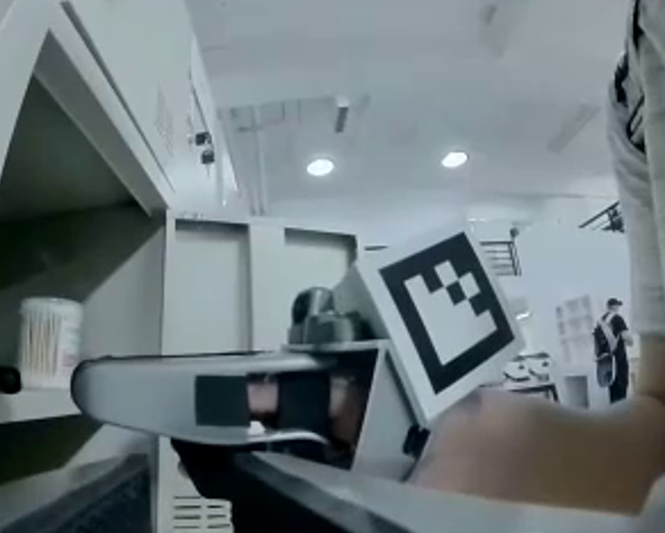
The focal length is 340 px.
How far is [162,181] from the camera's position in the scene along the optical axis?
13.69 inches

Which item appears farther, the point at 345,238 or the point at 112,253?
the point at 345,238

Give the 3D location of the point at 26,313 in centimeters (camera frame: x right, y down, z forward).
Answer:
(-23.8, 3.5, 19.7)

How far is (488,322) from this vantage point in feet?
0.490

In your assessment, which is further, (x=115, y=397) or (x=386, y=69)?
(x=386, y=69)

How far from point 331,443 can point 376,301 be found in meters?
0.061

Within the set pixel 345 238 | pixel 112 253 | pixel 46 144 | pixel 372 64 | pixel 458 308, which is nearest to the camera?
pixel 458 308

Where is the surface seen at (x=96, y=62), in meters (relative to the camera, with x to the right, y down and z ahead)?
(-0.160, -0.162, 0.197)

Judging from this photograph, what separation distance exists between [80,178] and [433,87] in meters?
2.150

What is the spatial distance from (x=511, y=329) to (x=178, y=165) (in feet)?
1.369

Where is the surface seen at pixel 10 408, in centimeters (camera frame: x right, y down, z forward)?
(-18.7, 8.8, 13.4)

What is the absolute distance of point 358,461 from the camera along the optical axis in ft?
0.395

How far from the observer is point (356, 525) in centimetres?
6.7

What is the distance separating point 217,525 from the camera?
0.294 meters

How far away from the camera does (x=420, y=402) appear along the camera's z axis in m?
0.126

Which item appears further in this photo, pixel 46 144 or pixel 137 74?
pixel 137 74

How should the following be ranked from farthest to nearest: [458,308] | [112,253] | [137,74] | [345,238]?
[345,238]
[112,253]
[137,74]
[458,308]

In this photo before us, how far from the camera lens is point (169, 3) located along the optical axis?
421 millimetres

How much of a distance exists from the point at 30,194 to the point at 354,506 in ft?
1.440

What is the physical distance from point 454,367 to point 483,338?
0.020 metres

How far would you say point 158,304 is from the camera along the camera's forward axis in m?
0.340

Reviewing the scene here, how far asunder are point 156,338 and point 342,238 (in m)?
0.263

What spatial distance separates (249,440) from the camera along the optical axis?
119mm
